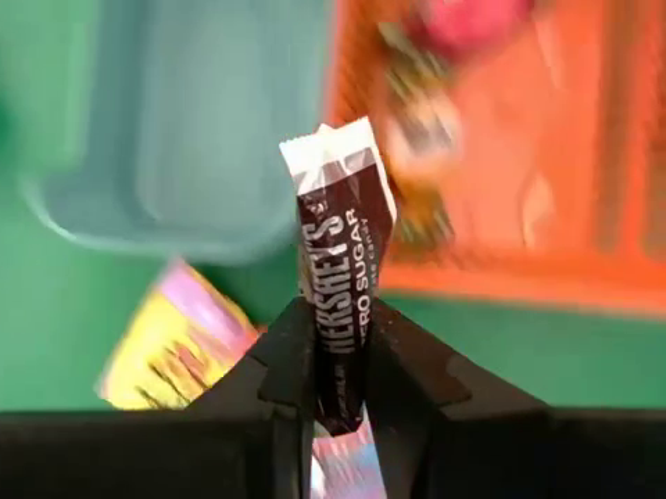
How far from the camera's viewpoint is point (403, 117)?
0.585 ft

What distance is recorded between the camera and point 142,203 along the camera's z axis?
197 millimetres

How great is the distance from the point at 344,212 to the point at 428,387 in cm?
3.2

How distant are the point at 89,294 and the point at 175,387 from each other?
0.065 meters

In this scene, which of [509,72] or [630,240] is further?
[509,72]

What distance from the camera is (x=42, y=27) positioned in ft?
0.704

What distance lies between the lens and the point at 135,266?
0.676ft

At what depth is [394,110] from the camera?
0.605 feet

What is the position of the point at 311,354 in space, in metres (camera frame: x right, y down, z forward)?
(-0.004, 0.018, 0.079)

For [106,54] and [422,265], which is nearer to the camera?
[422,265]

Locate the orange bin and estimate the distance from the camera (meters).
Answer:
[540, 182], 0.190 meters

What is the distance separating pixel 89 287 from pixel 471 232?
17.6 cm

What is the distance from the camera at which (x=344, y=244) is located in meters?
0.082

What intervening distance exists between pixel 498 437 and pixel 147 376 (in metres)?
0.177

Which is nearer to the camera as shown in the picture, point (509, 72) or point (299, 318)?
point (299, 318)

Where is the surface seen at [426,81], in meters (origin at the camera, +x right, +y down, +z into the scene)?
(0.035, -0.064, 0.176)

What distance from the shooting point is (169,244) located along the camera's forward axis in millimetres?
149

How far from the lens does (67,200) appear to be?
15.7 cm

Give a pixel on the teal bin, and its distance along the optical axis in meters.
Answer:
(181, 139), 0.203 meters
